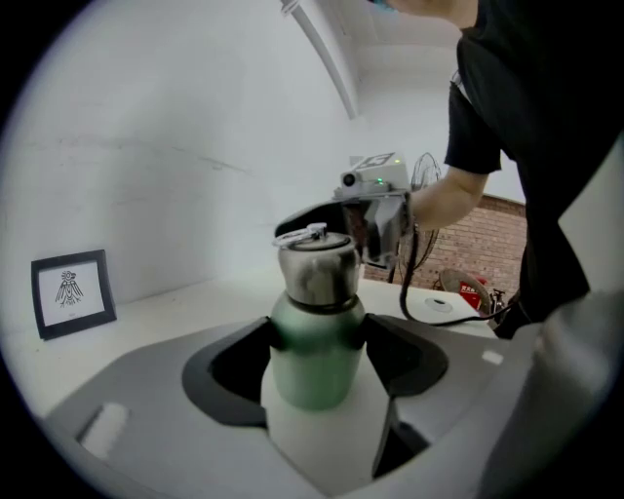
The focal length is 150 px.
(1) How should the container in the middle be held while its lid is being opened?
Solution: Grip its body firmly and keep it upright so that it doesn't turn or spill.
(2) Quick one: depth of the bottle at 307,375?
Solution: The depth is 3.7 inches.
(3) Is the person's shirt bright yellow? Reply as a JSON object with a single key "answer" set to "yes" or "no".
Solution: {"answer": "no"}
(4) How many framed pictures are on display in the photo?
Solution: There is one framed picture.
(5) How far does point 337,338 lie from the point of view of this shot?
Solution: The depth is 3.6 inches.
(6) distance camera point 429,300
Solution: It's roughly 11.4 inches from the lens.
